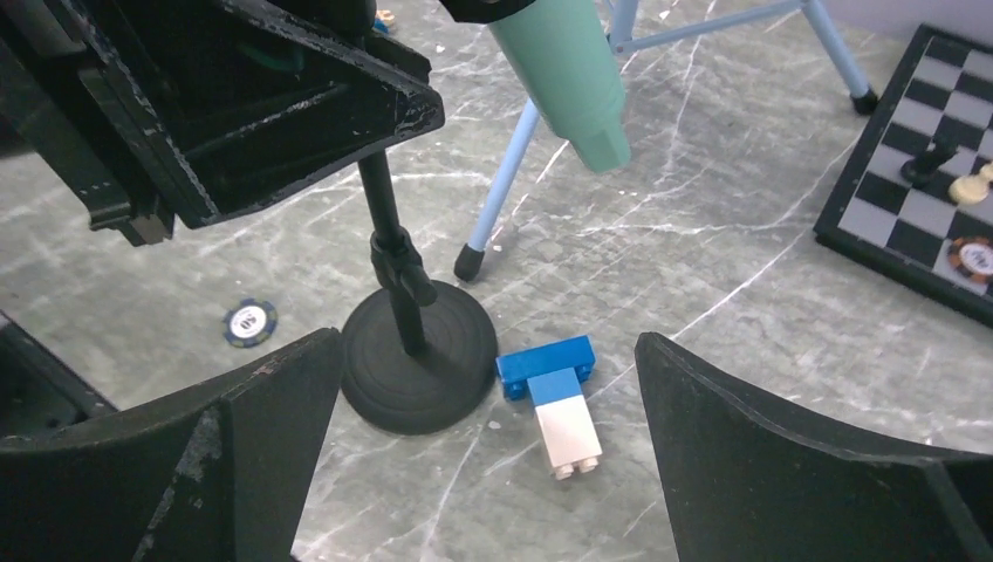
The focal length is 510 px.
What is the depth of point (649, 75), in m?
0.515
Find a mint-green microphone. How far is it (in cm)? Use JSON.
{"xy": [549, 38], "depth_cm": 15.7}
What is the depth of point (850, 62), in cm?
44.6
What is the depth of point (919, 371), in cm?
36.2
